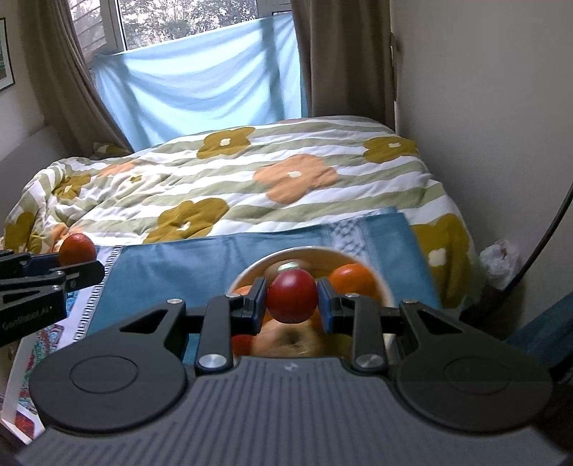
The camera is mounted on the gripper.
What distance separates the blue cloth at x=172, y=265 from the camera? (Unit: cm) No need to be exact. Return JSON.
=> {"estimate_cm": 40}
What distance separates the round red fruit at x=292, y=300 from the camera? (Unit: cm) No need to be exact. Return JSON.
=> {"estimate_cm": 12}
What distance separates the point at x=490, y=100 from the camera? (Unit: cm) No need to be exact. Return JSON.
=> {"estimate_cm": 59}
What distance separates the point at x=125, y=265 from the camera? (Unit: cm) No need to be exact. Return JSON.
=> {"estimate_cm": 42}
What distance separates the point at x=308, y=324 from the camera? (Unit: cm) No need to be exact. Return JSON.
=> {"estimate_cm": 24}
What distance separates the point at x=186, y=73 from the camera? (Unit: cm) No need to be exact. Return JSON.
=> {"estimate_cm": 132}
